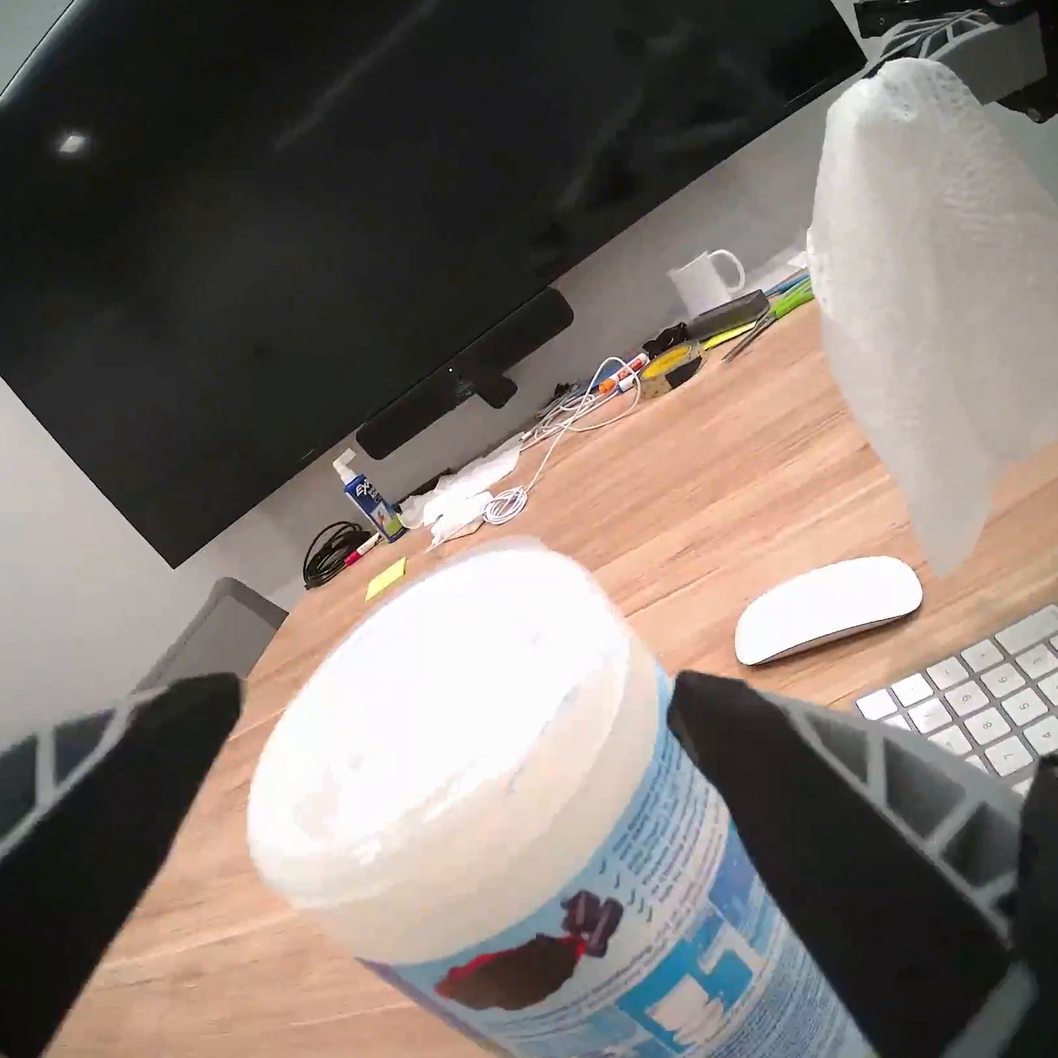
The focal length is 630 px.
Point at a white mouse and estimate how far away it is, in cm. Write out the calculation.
Position in the image: (851, 596)
Edges: (735, 633), (915, 575)
Size in pixels = sqrt((915 - 735)**2 + (633 - 575)**2) = 189 px
True size ~ 11.0 cm
Depth = focal length * true size / size in pixels = 630 * 11.0 / 189 = 36.7 cm
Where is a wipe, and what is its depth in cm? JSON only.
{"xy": [966, 310], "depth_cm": 17.6}
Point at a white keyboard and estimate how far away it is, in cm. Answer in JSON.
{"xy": [1035, 690], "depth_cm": 23.7}
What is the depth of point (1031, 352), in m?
0.174
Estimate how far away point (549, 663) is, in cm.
12.3
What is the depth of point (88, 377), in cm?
123.2
